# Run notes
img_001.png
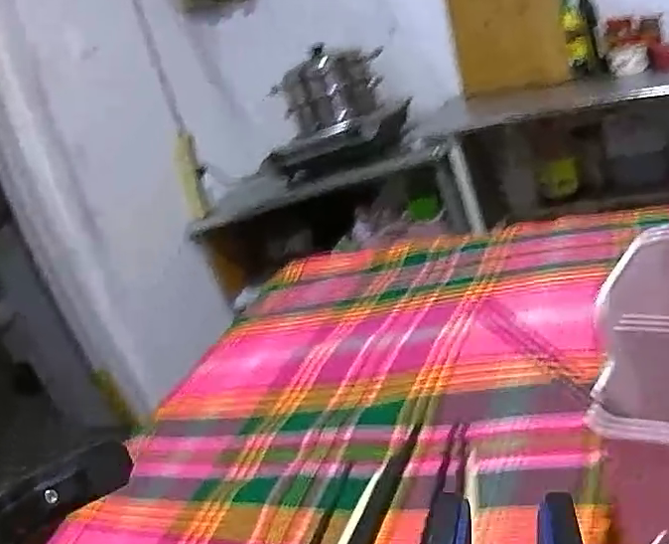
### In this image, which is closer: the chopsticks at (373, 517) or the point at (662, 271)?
The point at (662, 271)

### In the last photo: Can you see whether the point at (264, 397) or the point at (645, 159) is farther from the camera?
The point at (645, 159)

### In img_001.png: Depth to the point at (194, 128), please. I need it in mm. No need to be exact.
1667mm

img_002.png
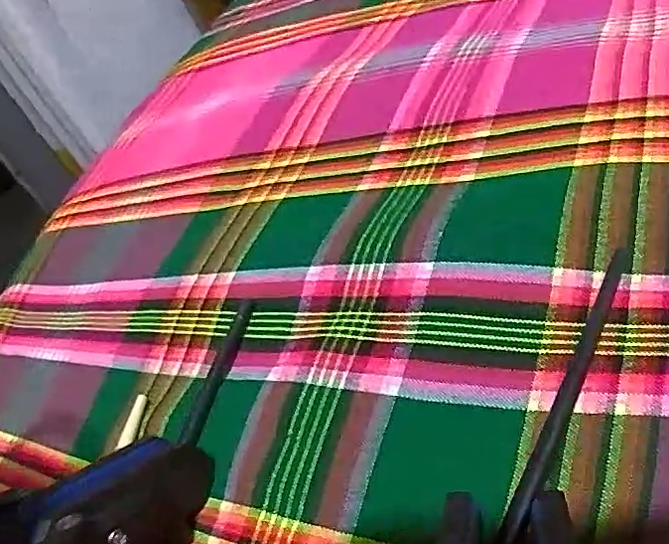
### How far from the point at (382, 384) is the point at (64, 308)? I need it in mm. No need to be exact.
182mm

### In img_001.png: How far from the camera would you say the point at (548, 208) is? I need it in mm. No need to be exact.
1586mm

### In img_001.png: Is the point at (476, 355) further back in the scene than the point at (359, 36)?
No

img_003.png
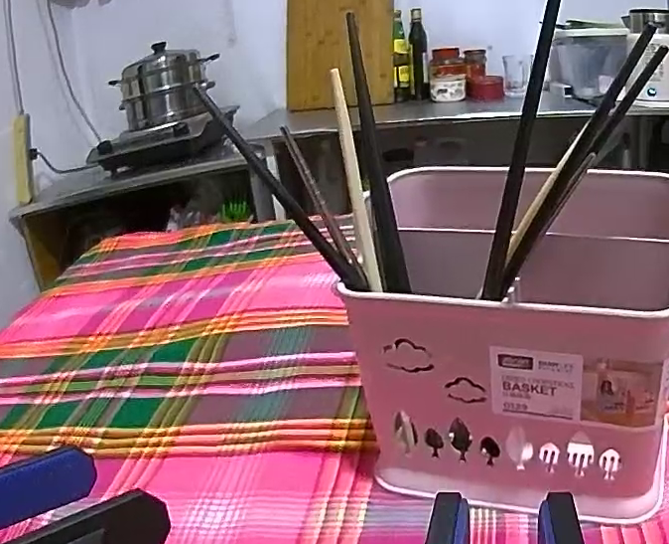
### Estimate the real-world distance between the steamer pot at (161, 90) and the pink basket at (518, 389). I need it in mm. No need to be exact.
1473mm

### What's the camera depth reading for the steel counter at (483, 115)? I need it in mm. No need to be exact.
1293mm

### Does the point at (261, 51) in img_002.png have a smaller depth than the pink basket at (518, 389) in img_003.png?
No

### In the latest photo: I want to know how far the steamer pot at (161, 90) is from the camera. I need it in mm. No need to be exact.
1508mm

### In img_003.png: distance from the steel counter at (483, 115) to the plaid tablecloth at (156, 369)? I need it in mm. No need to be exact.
1038mm

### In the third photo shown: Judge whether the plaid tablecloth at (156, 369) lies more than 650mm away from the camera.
No

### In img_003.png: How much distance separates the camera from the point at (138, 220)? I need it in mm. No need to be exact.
1626mm

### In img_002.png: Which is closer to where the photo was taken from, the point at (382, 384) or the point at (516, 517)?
The point at (516, 517)

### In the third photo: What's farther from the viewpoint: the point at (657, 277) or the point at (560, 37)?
The point at (560, 37)

